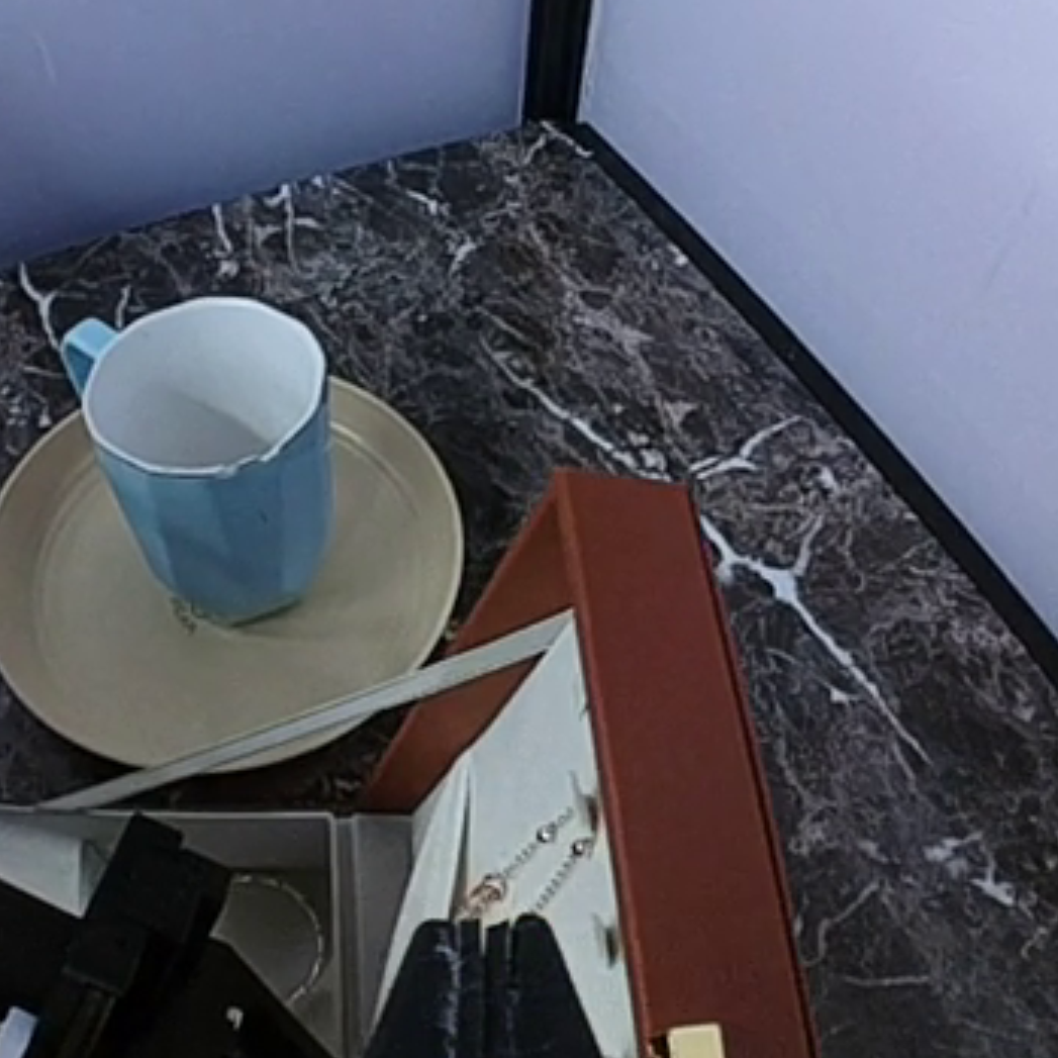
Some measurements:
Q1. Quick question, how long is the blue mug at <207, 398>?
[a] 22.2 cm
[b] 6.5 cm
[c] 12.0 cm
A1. c

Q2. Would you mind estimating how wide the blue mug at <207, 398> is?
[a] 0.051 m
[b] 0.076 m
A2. b

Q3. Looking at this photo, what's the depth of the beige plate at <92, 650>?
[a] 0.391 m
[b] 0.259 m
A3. a

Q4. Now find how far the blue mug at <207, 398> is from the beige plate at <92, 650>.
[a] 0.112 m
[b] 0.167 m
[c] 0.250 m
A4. a

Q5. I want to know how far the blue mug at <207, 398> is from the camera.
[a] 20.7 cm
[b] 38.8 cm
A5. b

